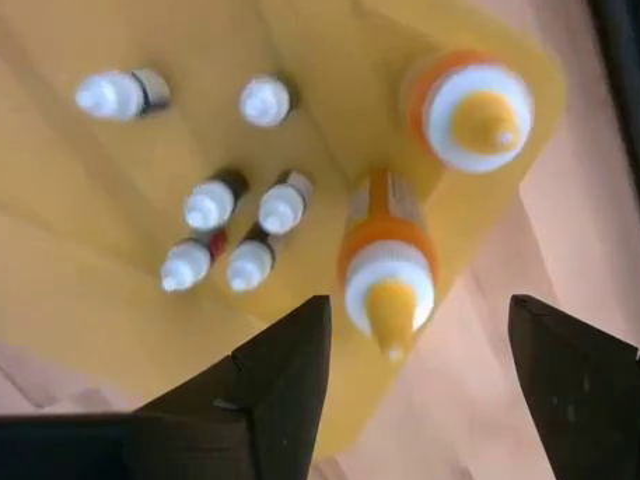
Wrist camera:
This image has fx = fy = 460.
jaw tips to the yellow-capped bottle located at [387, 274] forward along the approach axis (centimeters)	2.7
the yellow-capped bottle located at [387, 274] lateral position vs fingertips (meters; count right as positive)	-0.010
